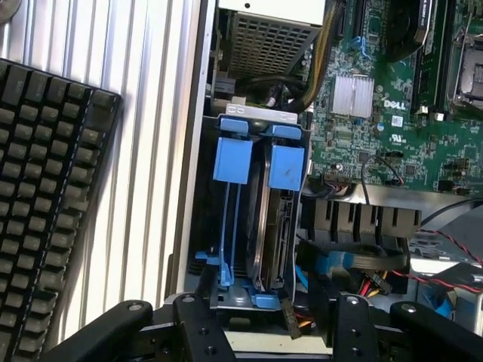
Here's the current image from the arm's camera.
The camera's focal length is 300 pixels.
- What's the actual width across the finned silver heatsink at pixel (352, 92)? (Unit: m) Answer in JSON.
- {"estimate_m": 0.05}
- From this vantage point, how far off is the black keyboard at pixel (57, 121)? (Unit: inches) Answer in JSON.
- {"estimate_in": 11}
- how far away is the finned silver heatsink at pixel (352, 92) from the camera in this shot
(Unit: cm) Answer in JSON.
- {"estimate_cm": 32}
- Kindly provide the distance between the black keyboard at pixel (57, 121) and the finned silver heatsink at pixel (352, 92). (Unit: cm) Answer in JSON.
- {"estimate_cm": 31}
